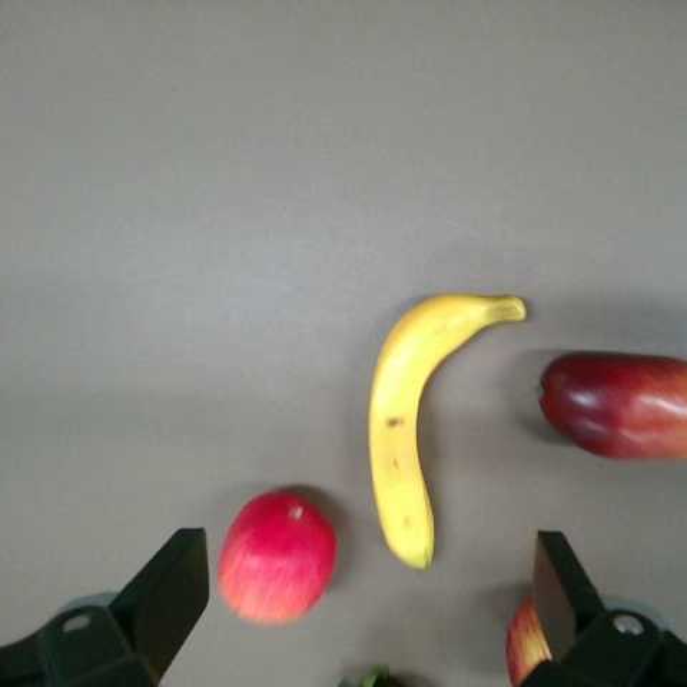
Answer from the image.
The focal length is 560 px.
1. Is the pixel column number of the apple lower than that of the image's centre column?
No.
2. Should someone behind the camera, looking the same way, grab the apple with their right or left hand to avoid reaching across their body?
Right.
3. Poking the banana so it drifts away from the mango-like fruit at pixel 639,405: right or left side, as the camera sees it?
Right.
4. If a detector's box for the banana landed squarely on the mango-like fruit at pixel 639,405, is the box displaced to the left or right of where it belongs?
Right.
